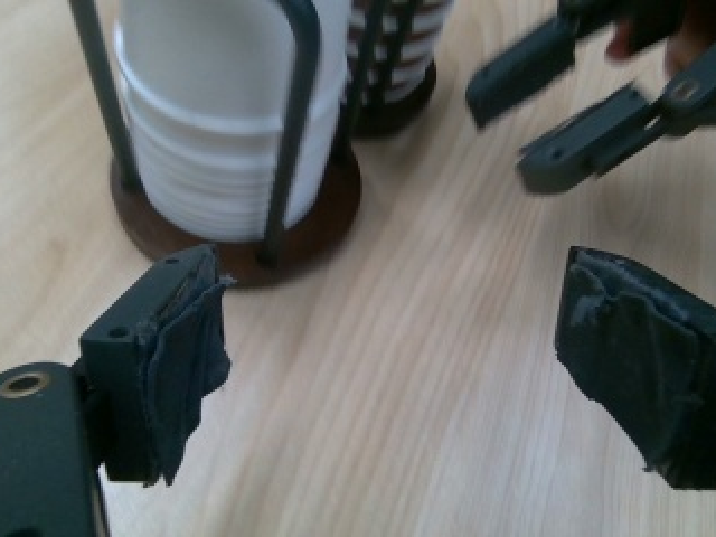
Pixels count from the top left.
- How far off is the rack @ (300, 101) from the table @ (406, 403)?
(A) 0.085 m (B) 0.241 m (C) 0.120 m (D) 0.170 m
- C
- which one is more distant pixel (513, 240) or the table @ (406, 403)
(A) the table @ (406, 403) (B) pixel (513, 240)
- B
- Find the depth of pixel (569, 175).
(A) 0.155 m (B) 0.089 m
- A
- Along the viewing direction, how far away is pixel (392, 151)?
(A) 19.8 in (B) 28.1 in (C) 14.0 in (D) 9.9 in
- D
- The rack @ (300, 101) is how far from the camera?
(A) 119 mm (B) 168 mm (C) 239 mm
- A
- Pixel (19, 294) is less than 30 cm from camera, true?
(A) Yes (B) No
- A
